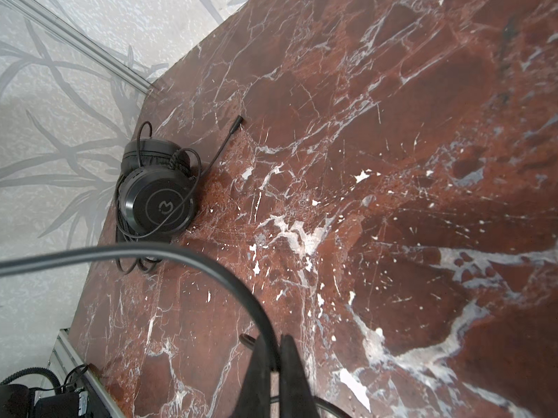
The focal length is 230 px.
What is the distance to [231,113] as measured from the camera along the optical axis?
1.278ft

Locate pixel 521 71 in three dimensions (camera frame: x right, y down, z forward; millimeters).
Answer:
(168, -89, 170)

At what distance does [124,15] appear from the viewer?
1.917 feet

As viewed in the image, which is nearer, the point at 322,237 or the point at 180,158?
the point at 322,237

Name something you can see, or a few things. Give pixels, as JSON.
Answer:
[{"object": "cable", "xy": [108, 249]}]

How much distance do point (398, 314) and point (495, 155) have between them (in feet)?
0.400

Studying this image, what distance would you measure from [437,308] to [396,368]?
4.8cm

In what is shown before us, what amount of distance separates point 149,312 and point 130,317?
0.063 m

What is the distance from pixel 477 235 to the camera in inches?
6.25

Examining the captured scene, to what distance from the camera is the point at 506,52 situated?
17.9 cm

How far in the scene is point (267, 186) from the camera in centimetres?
29.0

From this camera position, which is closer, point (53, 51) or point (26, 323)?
point (26, 323)

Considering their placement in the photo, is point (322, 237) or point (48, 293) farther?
point (48, 293)

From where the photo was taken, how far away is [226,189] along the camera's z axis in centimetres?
33.8

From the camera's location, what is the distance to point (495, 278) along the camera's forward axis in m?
0.148

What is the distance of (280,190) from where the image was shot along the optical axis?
0.900 ft

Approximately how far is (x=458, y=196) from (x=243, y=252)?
21.2 centimetres

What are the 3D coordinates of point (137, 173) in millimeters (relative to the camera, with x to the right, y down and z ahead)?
(-189, -44, 309)
